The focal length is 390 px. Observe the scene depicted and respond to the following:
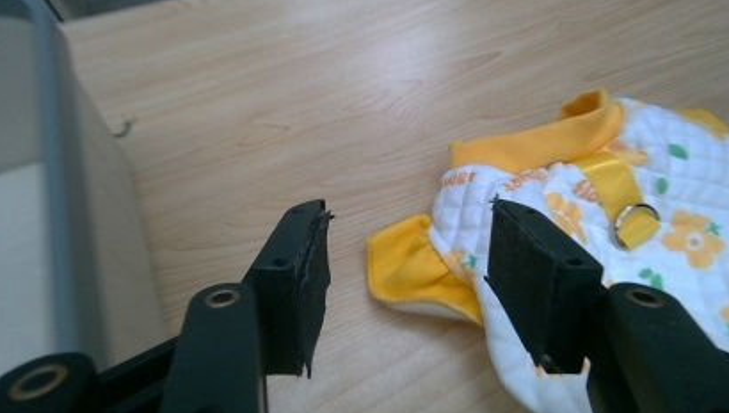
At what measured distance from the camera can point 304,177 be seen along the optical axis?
222 mm

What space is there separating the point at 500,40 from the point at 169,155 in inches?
9.94

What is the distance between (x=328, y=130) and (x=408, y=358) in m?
0.142

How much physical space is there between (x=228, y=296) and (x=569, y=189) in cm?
16.9

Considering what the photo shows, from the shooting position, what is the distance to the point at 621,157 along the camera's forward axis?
186mm

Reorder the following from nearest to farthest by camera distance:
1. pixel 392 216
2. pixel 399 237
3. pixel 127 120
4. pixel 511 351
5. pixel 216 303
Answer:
pixel 216 303, pixel 511 351, pixel 399 237, pixel 392 216, pixel 127 120

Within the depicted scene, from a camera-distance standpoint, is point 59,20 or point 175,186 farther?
point 59,20

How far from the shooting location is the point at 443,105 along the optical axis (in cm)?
25.6

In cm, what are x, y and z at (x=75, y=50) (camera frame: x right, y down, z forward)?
(-21.3, -11.5, 28.6)

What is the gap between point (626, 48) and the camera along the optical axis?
294 mm

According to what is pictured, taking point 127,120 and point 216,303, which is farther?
point 127,120

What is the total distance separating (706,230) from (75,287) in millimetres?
259

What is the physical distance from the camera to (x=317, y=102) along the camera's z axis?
0.842 feet

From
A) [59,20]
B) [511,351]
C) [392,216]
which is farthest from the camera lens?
[59,20]

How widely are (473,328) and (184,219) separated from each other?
0.512 ft

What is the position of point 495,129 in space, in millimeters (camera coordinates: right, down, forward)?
(83, -49, 244)

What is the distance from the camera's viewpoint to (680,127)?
19.4cm

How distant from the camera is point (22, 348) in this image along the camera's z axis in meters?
0.167

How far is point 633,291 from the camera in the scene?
0.218ft

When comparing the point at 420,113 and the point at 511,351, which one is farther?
the point at 420,113

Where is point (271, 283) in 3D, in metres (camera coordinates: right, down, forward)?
(-0.017, 0.014, 0.072)

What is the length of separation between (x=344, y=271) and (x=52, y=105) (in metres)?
0.128

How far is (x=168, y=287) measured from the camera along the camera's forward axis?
0.184 metres
